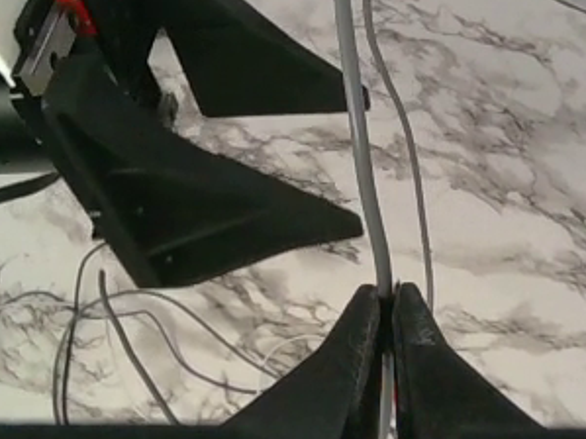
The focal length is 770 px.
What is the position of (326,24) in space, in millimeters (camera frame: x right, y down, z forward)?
(32, -185, 732)

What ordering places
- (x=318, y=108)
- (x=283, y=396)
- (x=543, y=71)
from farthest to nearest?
(x=543, y=71) → (x=318, y=108) → (x=283, y=396)

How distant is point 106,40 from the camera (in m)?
0.278

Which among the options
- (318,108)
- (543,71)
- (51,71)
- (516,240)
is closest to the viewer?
(51,71)

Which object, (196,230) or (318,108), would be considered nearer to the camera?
(196,230)

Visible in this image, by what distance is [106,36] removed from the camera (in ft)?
0.911

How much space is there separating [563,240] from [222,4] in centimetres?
37.8

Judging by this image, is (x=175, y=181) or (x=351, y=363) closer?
(x=351, y=363)

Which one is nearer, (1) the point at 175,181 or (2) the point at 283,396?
(2) the point at 283,396

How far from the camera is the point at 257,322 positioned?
1.979 ft

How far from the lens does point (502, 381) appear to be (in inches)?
21.35

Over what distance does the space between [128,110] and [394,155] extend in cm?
42.2

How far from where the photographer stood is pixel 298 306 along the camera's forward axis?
0.602m

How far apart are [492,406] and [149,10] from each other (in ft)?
0.854

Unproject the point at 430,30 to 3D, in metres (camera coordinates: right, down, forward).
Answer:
(0.128, -0.176, 0.705)

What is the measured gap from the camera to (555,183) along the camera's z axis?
60.6 cm

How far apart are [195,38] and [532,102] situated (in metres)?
0.411

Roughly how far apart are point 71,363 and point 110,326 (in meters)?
0.039

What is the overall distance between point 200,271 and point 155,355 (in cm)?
32.6

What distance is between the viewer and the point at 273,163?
67.1cm

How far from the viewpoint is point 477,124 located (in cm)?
64.7

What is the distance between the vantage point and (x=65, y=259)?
665 millimetres

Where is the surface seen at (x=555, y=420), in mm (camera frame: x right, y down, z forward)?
(184, 141, 521)
